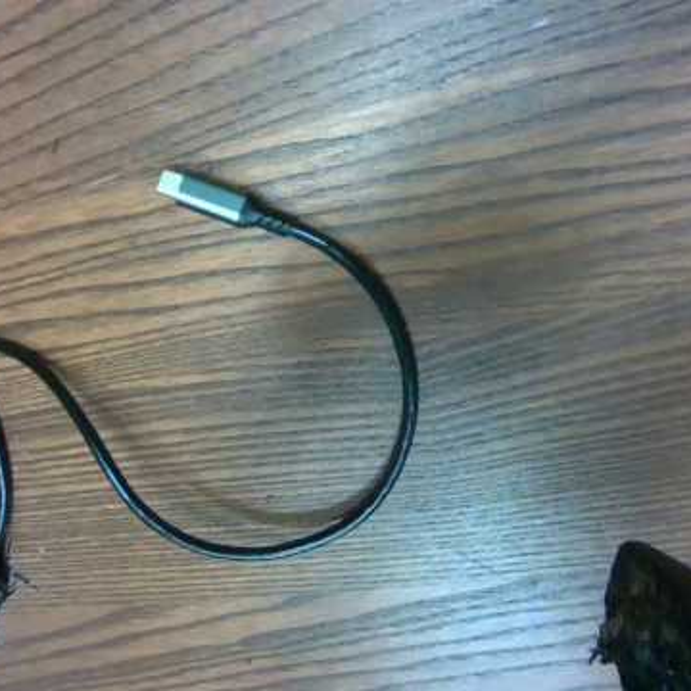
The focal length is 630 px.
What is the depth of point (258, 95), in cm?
18.7
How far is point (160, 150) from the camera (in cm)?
19.8
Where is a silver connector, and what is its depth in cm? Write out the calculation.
Pixel: (208, 198)
Edges: (159, 180), (242, 210)
Apparent span = sqrt((242 - 159)^2 + (210 - 180)^2) = 88 px
Real span ≈ 2.9 cm
Depth = focal length * real span / apparent span = 630 * 2.9 / 88 = 20.8 cm
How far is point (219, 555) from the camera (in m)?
0.232
